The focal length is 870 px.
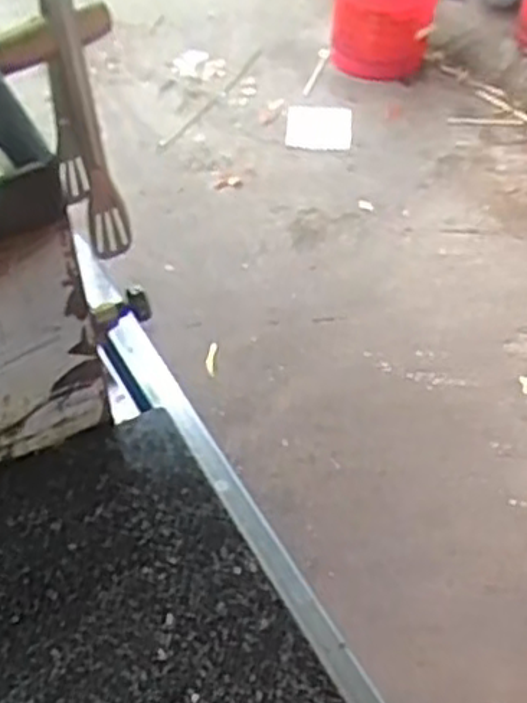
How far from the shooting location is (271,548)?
0.569 metres

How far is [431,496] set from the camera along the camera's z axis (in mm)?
1469

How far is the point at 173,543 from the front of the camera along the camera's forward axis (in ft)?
1.726

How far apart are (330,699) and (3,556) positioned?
0.217m

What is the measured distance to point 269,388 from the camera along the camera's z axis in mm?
1620

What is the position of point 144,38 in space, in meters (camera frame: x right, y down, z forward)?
(-0.280, -0.704, 2.161)

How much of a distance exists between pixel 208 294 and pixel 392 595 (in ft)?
2.273

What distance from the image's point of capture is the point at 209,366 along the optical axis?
5.398 feet

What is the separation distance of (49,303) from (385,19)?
171.7 cm

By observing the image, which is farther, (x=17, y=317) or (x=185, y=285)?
(x=185, y=285)

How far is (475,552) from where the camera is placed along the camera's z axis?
1405 millimetres

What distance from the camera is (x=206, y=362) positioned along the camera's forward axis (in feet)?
5.404

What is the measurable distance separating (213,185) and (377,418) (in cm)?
66.5

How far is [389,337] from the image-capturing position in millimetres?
1736

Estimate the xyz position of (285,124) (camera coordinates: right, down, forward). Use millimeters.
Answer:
(43, -480, 2038)

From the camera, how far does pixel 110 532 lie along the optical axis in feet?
1.743

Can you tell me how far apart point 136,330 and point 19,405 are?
16.5 cm

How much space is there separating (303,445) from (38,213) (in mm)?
1113

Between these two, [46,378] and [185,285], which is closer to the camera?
[46,378]

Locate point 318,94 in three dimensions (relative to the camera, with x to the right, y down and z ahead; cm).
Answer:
(12.0, -56.9, 215.1)
